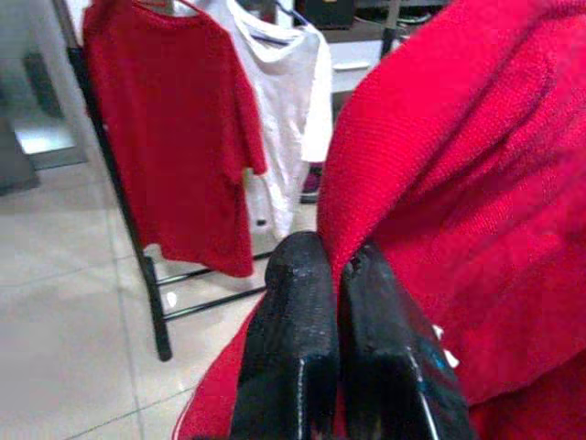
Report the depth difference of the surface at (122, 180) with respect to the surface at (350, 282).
71.7 cm
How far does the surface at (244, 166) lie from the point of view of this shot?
72.2 cm
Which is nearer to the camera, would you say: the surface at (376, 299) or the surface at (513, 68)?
the surface at (376, 299)
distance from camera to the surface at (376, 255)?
7.6 cm
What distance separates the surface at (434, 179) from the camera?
8.9 cm
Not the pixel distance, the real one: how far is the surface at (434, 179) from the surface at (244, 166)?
65.5 cm
